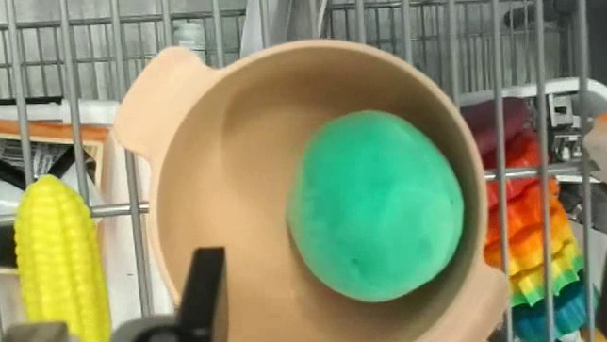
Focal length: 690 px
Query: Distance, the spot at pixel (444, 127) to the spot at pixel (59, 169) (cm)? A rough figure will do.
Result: Approximately 49 centimetres
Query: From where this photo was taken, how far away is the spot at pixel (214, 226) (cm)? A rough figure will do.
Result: Approximately 28 centimetres
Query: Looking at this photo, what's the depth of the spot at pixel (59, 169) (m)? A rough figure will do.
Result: Approximately 0.65 metres
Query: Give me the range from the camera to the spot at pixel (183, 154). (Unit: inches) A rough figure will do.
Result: Approximately 10 inches
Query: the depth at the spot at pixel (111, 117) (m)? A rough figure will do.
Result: Approximately 0.69 metres
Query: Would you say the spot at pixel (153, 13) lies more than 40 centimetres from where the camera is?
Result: Yes
